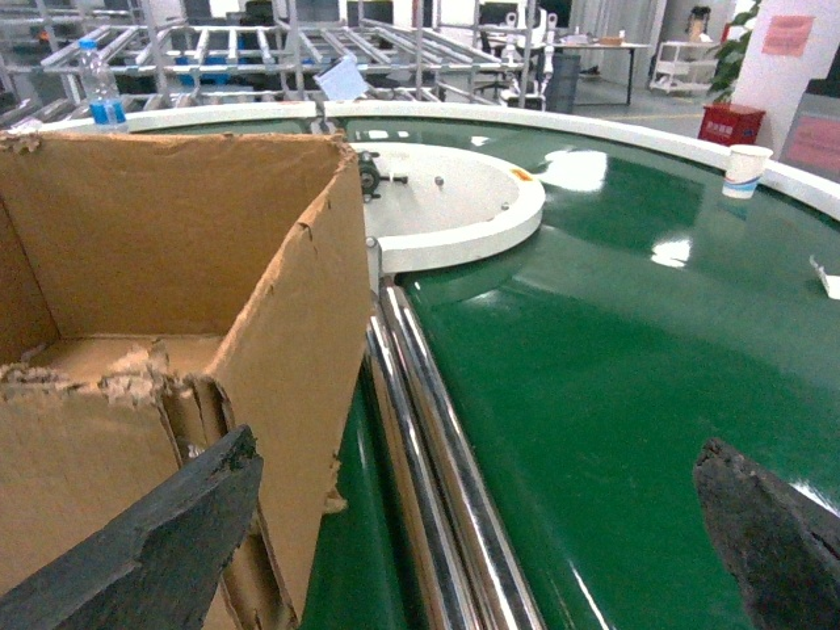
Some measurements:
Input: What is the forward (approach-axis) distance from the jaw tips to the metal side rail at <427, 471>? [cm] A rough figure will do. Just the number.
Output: 21
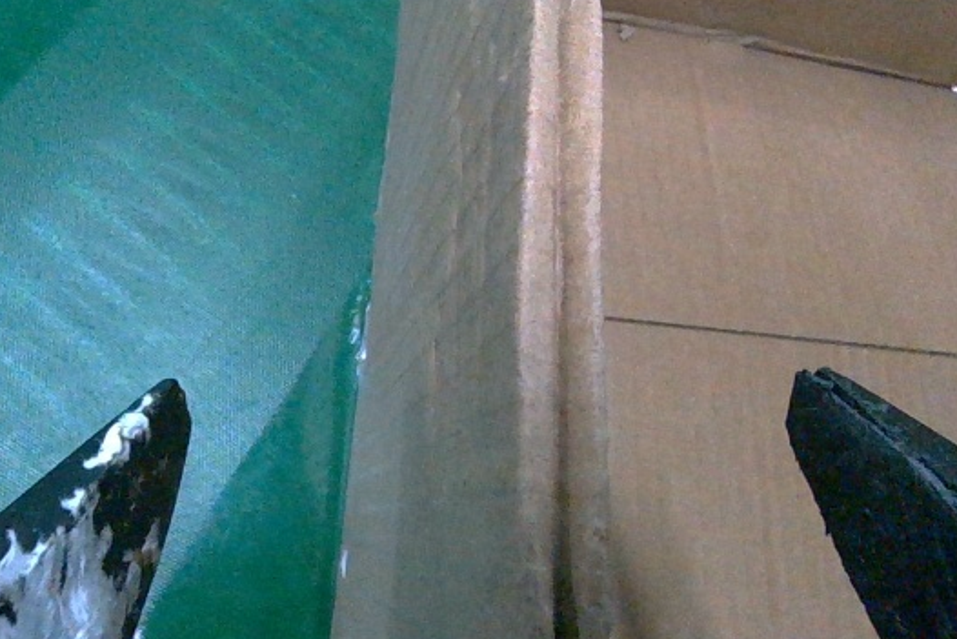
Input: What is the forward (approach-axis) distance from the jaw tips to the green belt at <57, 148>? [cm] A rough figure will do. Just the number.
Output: 18
